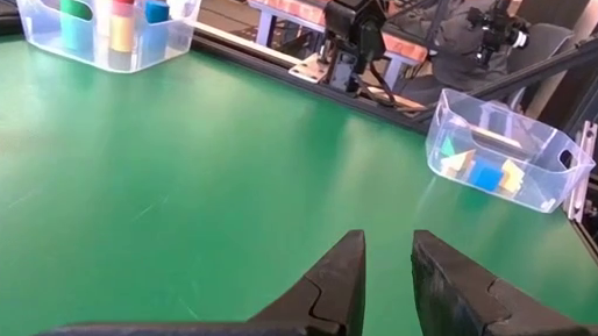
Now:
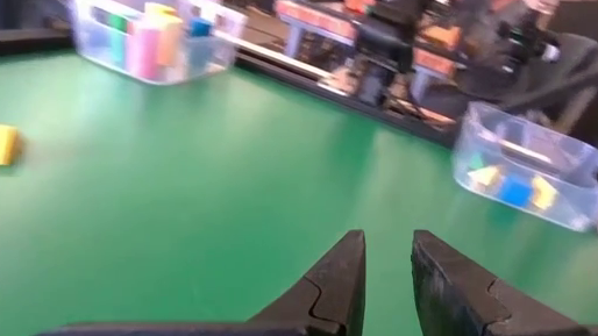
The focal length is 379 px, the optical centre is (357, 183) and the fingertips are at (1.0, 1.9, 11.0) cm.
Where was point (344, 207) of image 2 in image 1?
[317, 196]
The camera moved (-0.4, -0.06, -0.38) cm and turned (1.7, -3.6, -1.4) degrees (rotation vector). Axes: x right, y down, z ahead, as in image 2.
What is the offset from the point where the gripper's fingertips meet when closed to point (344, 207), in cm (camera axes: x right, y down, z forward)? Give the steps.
In image 1: (317, 196)
Lens distortion: small
Corrected for the turn = (317, 196) rotated by (-1.7, 3.6, 1.4) degrees = (340, 207)
Parallax in x = 340 - 344 = -4 px, too small to triangulate
Depth: about 35.9 cm
Right of the camera = (x - centre x) * depth / focal length = (344 - 357) * 35.9 / 379 = -1.2 cm
Down from the camera = (y - centre y) * depth / focal length = (207 - 183) * 35.9 / 379 = 2.3 cm
Offset = (right, down, depth) - fingertips = (-1.2, 2.3, 35.9) - (1.0, 1.9, 11.0) = (-2.2, 0.4, 24.9) cm
Is that point where the fingertips would close? no
